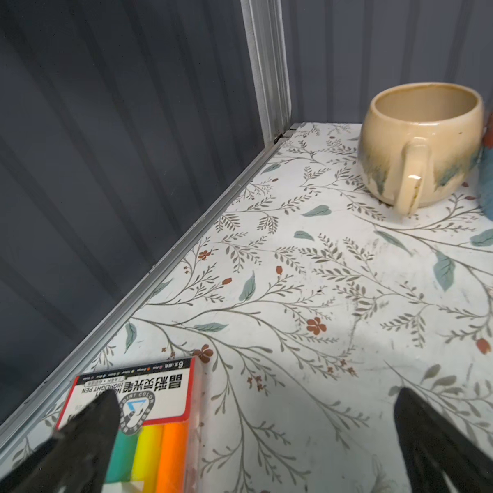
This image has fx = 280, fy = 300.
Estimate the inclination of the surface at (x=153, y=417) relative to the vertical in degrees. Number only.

88

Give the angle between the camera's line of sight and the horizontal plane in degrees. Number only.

42

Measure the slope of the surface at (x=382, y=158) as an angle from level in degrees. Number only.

80

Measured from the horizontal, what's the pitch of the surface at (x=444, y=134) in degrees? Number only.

65

